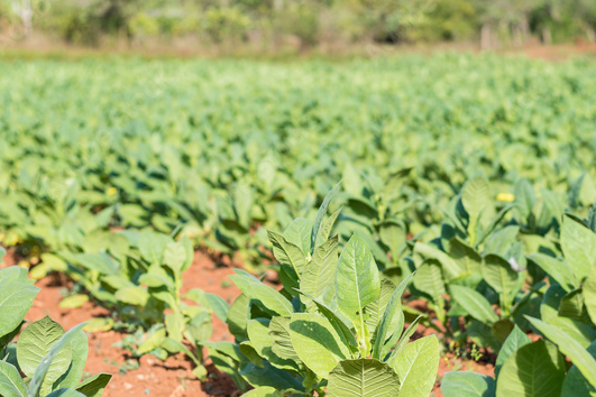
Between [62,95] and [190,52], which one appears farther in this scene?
[190,52]

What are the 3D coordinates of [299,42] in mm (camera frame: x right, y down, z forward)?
(71, -7078, 33230)

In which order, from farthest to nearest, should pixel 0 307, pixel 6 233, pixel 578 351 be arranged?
pixel 6 233 > pixel 0 307 > pixel 578 351

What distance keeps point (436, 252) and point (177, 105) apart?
302 inches

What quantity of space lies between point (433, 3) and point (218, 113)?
36.0m

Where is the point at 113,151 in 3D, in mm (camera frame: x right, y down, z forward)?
(-1678, -431, 6904)

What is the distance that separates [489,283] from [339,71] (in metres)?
17.7

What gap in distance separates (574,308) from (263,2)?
151ft

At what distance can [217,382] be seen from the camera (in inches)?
131

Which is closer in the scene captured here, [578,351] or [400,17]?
[578,351]

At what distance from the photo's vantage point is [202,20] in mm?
39449

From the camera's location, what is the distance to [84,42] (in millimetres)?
36417

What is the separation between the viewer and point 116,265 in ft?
11.7

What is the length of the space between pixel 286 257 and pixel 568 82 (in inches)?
555

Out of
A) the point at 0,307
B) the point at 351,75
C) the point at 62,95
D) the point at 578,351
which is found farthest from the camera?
the point at 351,75

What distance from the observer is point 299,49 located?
1284 inches

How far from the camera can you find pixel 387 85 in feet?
49.0

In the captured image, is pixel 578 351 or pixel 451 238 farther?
pixel 451 238

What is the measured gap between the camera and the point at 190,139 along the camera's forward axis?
7.27 meters

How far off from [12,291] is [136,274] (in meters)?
1.64

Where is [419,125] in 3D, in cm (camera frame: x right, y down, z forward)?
(151, -91, 905)

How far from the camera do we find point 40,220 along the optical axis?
190 inches

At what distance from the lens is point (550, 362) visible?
53.7 inches
